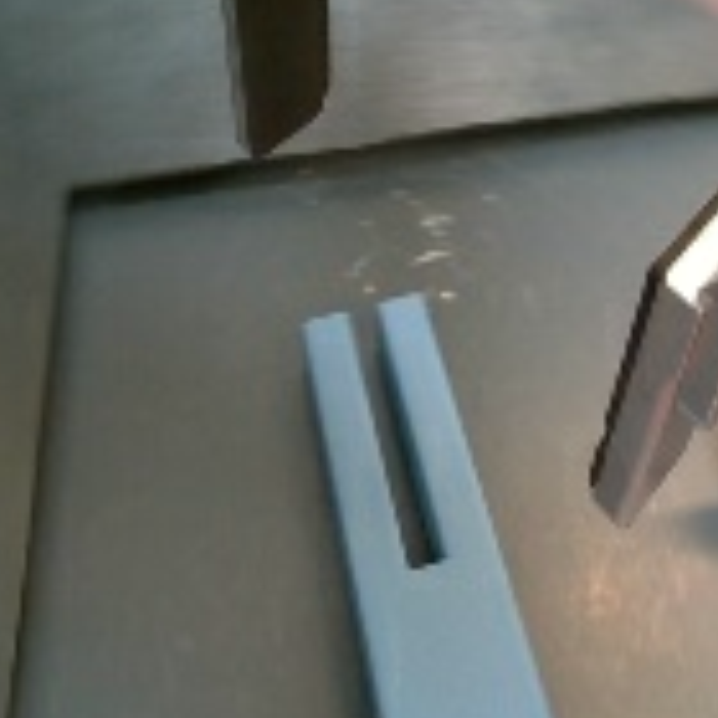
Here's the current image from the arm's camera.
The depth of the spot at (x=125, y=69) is 30.4 cm.
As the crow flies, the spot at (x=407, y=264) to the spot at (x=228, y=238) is 6.7 cm.
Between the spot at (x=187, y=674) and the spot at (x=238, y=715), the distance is 1.7 cm.
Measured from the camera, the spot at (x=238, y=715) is 20.4 cm away.
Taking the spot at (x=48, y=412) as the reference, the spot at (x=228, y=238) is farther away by 4.1 cm.
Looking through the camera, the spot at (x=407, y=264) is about 29.0 cm away.
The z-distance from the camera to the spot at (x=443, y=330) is 27.3 cm.
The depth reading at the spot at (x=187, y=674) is 21.0 cm.
